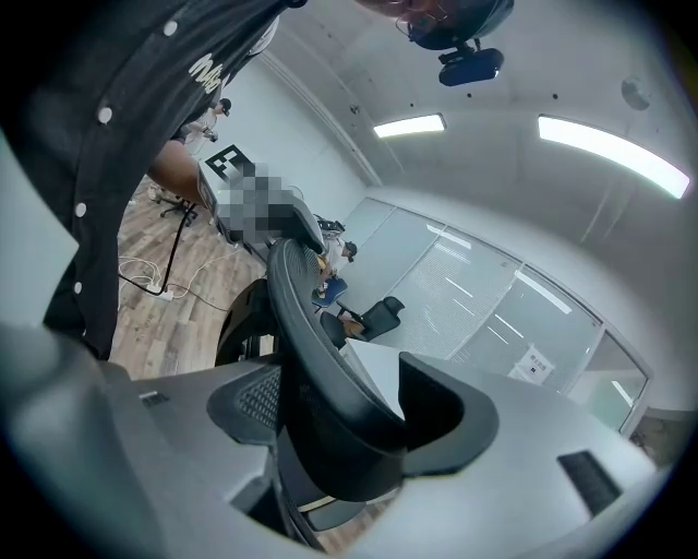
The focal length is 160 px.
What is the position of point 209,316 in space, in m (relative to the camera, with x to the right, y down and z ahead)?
(-1.133, 0.338, 1.068)

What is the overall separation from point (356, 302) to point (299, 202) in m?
2.13

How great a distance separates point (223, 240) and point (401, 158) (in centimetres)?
357.5

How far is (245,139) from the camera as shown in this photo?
1.96m

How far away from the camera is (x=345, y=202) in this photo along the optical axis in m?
3.26

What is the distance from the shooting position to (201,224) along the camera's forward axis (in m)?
1.79

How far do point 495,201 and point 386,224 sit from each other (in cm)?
161.1

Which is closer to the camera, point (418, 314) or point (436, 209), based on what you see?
point (418, 314)

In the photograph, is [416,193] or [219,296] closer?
[219,296]

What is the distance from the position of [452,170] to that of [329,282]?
2.64 meters

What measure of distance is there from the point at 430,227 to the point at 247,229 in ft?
7.57

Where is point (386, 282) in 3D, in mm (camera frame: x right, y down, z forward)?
(476, 108, 2152)

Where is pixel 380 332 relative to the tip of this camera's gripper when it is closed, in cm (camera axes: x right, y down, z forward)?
(31.3, 55.7, 154.6)

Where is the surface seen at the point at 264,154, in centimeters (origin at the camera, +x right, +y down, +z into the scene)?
(-144.3, -200.0, 221.5)

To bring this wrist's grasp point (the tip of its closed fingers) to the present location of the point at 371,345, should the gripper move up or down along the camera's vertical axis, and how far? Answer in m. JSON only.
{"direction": "down", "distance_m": 0.488}

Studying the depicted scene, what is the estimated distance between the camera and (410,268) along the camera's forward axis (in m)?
2.02

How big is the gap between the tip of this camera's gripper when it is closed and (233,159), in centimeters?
28.5

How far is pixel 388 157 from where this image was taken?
2.94m

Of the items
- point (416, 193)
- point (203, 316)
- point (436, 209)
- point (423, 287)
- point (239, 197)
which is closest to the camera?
point (239, 197)

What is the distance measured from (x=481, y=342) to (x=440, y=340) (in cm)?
40.3

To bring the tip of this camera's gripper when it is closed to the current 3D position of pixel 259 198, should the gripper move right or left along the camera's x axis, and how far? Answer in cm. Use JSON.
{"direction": "left", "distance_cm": 12.6}

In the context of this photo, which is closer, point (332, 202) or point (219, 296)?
point (219, 296)

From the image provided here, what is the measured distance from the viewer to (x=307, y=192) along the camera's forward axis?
283.4 centimetres

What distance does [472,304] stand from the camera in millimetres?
1421

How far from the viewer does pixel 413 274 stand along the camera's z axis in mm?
1964

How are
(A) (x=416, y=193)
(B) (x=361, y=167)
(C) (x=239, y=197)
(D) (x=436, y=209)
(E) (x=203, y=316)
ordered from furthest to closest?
(B) (x=361, y=167)
(A) (x=416, y=193)
(D) (x=436, y=209)
(E) (x=203, y=316)
(C) (x=239, y=197)

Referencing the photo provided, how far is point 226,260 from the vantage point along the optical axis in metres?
1.75
